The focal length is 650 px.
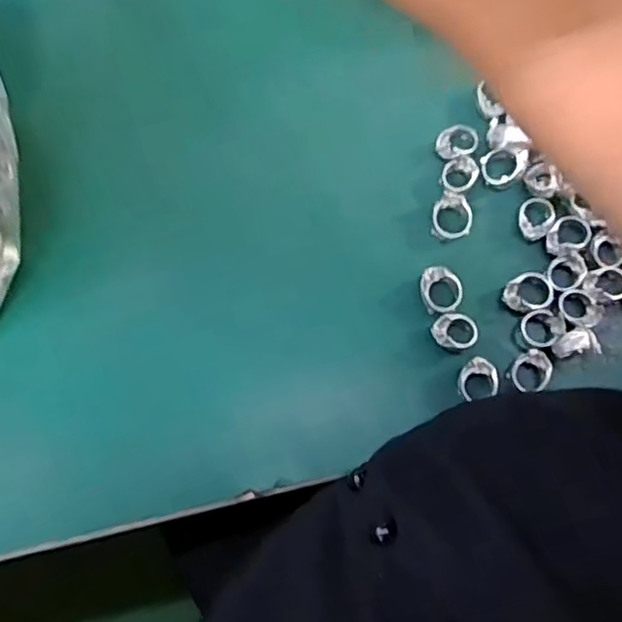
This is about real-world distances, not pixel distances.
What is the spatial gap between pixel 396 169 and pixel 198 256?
0.528ft

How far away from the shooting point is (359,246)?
472 millimetres

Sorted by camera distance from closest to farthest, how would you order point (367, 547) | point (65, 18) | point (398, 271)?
point (367, 547) < point (398, 271) < point (65, 18)

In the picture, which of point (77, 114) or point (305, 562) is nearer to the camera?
point (305, 562)

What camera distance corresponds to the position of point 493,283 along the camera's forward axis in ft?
1.402

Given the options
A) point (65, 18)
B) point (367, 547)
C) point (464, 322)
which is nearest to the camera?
point (367, 547)

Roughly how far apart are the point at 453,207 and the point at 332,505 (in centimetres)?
23.1

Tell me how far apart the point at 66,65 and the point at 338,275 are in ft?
0.871

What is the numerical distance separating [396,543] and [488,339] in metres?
0.216

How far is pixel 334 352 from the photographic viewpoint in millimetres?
487

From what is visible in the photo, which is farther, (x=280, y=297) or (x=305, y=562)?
(x=280, y=297)

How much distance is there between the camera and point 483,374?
40.6 centimetres

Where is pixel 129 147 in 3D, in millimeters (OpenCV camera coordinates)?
(-135, -122, 484)

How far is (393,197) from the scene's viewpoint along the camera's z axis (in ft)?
1.496

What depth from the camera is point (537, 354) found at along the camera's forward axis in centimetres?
40.4

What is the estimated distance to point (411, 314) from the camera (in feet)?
1.527

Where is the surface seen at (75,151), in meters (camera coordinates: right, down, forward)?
(-0.173, -0.117, 0.478)

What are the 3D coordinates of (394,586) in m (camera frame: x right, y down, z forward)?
(0.030, 0.100, 0.234)

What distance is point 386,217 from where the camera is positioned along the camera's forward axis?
0.461 meters

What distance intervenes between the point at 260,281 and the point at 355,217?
0.288 ft

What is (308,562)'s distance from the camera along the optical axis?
0.265 m

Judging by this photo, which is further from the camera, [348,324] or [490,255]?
[348,324]
